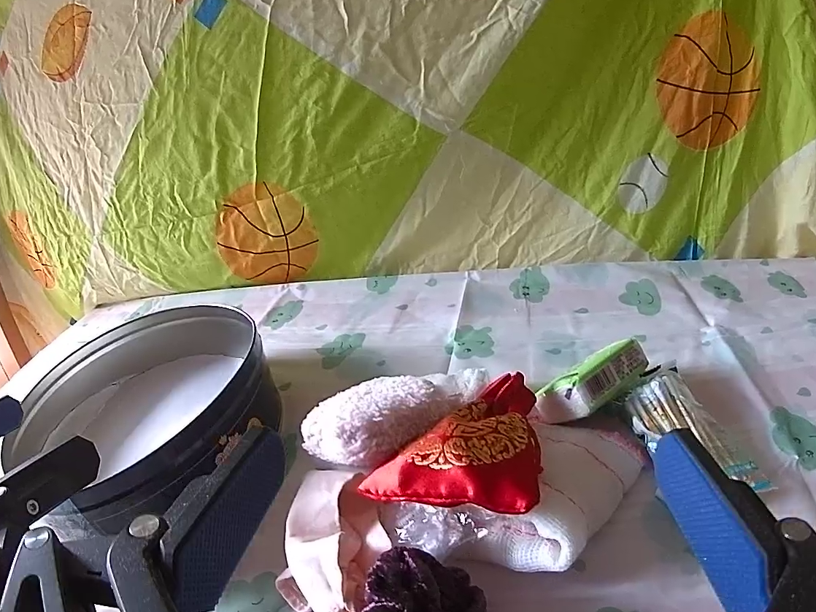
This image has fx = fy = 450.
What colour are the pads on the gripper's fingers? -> The gripper's finger pads are blue.
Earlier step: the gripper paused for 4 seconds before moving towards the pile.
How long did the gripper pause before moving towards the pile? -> 4 seconds
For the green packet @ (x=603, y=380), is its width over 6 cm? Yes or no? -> no
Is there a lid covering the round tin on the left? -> No, it's open.
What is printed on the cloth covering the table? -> The table cloth is printed with green smiling clouds and little drops.
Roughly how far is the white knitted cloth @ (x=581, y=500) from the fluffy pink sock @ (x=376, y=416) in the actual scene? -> roughly 10.9 cm
